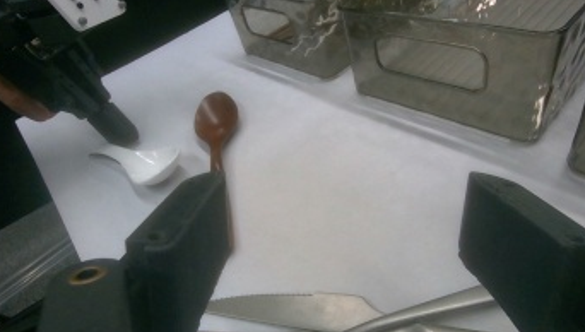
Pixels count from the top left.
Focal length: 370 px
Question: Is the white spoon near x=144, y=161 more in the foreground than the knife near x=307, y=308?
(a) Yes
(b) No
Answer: b

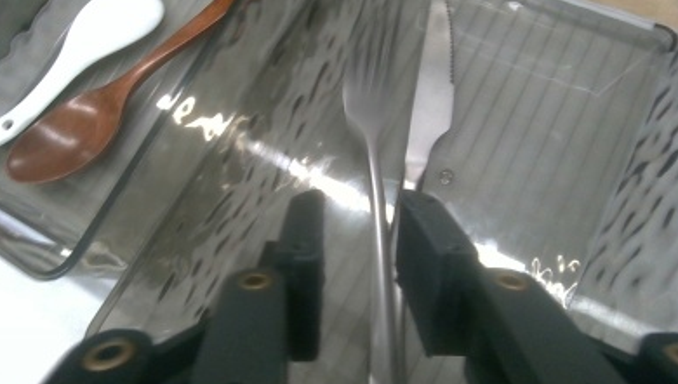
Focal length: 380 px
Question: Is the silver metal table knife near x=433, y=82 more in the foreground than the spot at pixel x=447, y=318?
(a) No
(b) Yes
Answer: a

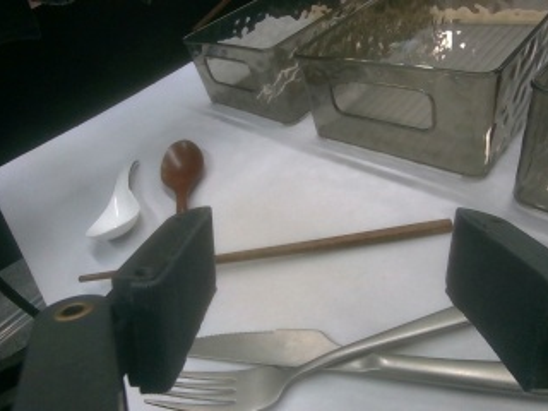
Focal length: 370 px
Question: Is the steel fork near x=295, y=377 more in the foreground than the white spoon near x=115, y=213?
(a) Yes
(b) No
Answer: a

